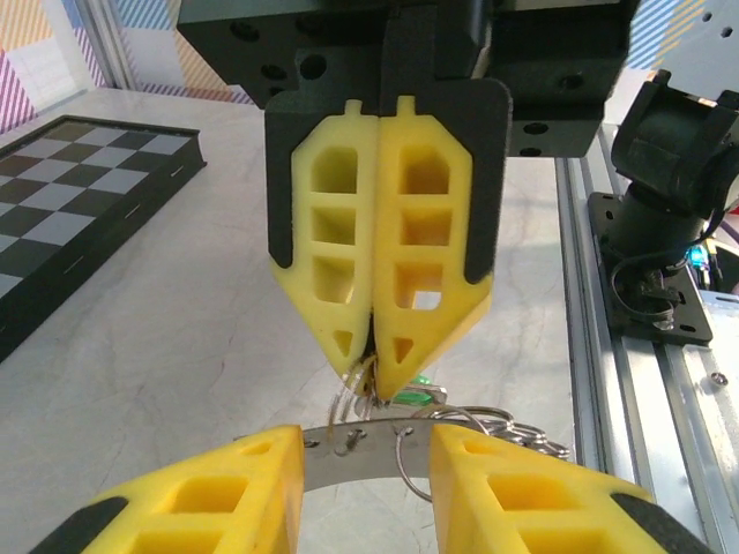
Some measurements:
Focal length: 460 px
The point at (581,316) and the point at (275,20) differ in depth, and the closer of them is the point at (275,20).
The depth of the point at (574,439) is 28cm.
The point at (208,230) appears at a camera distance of 44cm.
